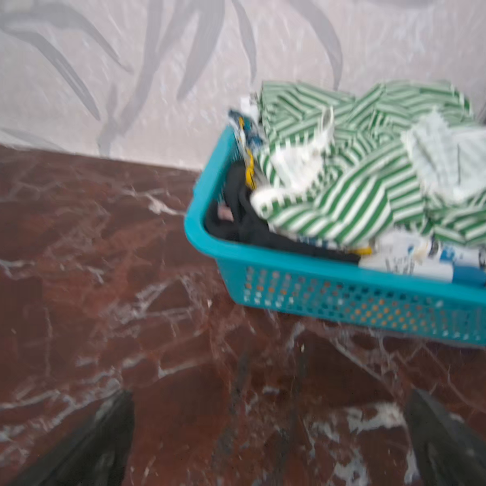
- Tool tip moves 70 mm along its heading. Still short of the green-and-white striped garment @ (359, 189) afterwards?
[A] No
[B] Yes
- [B]
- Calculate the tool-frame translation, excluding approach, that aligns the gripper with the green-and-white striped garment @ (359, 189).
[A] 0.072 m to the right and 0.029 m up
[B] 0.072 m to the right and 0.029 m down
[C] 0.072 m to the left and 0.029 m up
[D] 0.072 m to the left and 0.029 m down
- [A]
